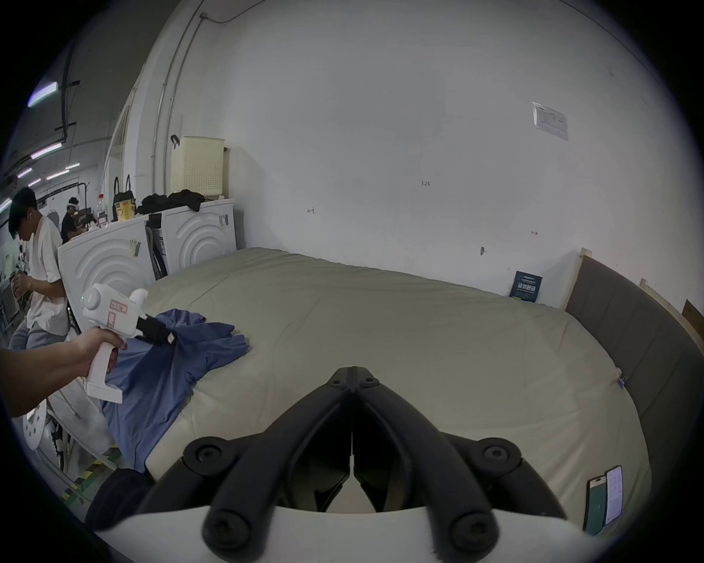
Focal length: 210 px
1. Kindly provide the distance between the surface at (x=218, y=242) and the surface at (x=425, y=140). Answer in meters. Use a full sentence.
Measured in 3D, the distance from the surface at (x=218, y=242) to the surface at (x=425, y=140) is 1.380 meters.
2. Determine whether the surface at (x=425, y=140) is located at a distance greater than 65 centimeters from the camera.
yes
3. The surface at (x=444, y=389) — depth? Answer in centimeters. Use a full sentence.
Looking through the camera, the surface at (x=444, y=389) is about 38.6 centimeters away.
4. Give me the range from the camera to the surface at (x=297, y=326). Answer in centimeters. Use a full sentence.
The distance from the camera to the surface at (x=297, y=326) is 57.6 centimeters.
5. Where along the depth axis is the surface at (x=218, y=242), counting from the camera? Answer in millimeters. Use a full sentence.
From where the picture was taken, the surface at (x=218, y=242) is about 1199 millimeters away.
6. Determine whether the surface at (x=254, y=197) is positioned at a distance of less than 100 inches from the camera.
yes
